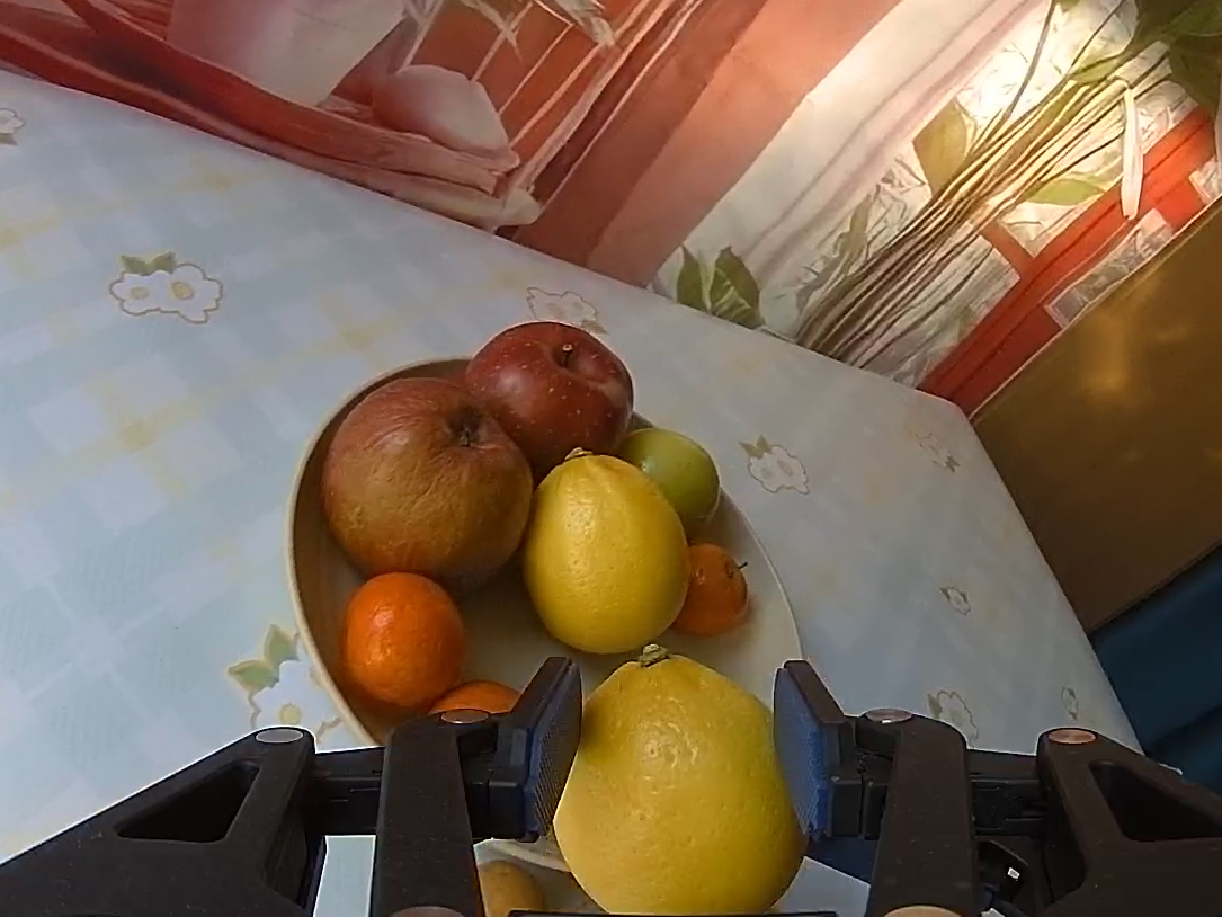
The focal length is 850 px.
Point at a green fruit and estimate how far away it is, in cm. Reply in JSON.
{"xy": [680, 457], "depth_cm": 31.3}
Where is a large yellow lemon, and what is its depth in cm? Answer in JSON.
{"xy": [675, 813], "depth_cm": 14.0}
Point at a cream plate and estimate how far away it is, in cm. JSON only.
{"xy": [506, 641], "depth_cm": 27.0}
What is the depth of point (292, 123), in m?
0.428
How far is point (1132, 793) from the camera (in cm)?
8.1
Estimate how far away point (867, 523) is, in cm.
46.6
